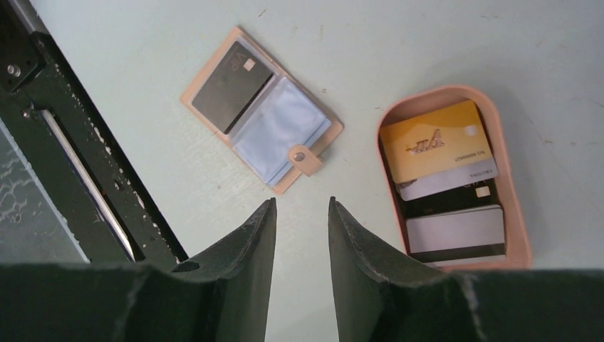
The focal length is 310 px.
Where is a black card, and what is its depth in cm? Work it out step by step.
Location: (231, 85)
Edge pixels: (207, 118), (254, 57)
Size in pixels = sqrt((254 - 207)^2 + (118 - 57)^2) = 77 px
Physical size: about 8.4 cm
Depth = focal length * physical size / size in pixels = 310 * 8.4 / 77 = 33.8 cm
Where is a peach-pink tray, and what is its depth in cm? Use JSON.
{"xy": [436, 93], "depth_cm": 26.0}
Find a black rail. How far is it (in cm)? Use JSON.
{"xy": [78, 178], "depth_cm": 39.4}
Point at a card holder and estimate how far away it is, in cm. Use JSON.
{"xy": [260, 117], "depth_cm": 32.7}
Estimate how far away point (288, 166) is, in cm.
32.2
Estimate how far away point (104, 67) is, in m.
0.370
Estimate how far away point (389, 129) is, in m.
0.287
